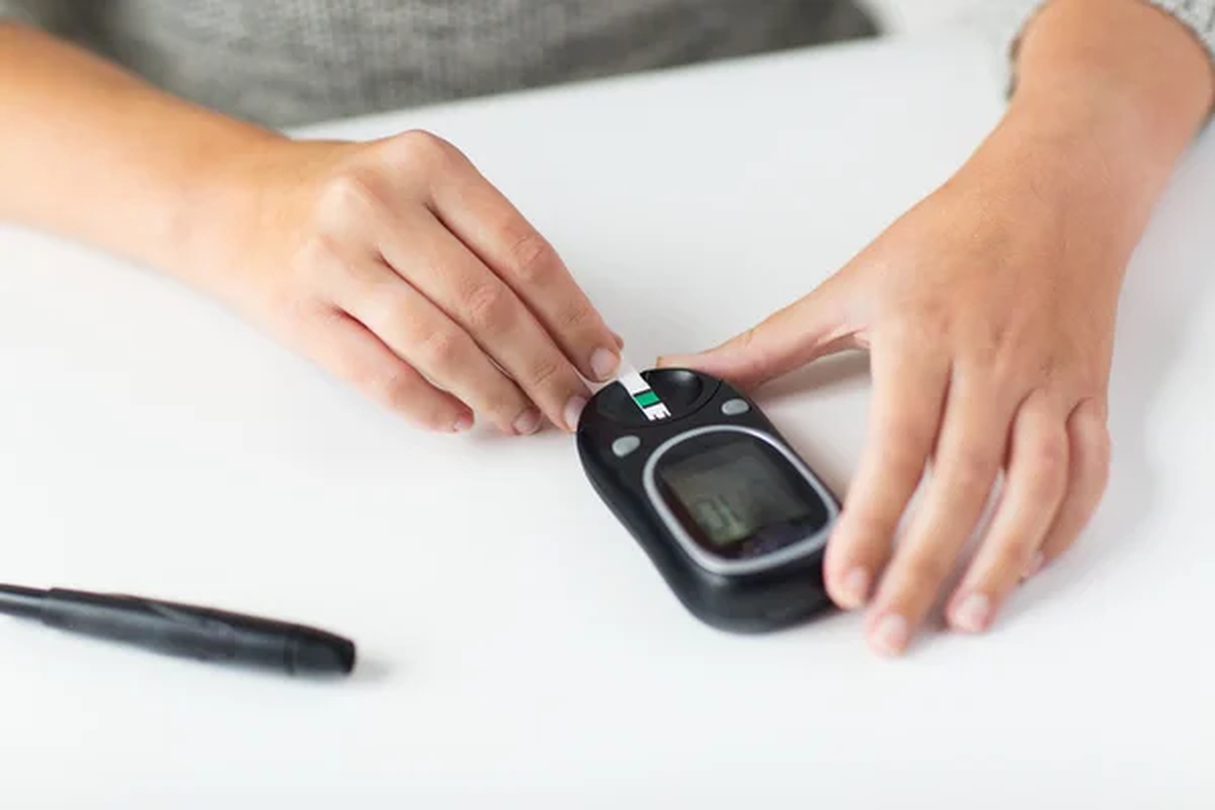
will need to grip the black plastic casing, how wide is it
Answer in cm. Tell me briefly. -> 5.0 cm, roughly.
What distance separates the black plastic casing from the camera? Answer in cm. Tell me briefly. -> I'd estimate 52.0 cm.
